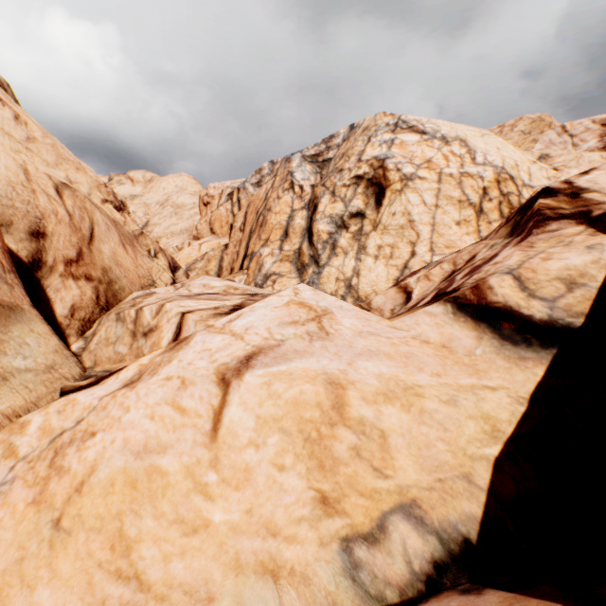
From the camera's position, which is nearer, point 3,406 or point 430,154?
point 3,406

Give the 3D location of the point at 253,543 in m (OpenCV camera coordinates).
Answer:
(-0.48, 2.34, 2.95)

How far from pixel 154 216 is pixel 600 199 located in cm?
4670

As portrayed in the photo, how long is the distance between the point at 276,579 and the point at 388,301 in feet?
20.5

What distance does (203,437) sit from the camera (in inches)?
138

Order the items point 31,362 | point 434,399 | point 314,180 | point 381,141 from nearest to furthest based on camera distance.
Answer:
point 434,399 → point 31,362 → point 381,141 → point 314,180

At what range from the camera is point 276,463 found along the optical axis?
333 centimetres

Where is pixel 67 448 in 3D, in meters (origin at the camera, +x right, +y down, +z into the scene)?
(-3.00, 1.86, 3.87)

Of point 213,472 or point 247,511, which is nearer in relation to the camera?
point 247,511

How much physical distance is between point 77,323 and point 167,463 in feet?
21.5

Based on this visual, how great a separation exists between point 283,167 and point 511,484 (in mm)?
20810

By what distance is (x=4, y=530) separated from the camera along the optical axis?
3322mm

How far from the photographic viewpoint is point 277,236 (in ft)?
57.8

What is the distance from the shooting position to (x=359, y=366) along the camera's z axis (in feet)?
13.4

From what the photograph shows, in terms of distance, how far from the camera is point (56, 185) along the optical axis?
857cm

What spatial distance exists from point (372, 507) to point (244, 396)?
1.82 metres

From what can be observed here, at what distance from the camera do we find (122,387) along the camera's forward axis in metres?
4.50

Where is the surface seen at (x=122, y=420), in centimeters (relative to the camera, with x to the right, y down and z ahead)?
(-228, 149, 384)

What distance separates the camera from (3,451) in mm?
4176

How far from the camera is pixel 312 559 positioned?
112 inches

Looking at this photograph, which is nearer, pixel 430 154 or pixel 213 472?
pixel 213 472

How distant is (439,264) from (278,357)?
17.9ft

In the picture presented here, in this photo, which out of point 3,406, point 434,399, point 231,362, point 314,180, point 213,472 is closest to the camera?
point 213,472
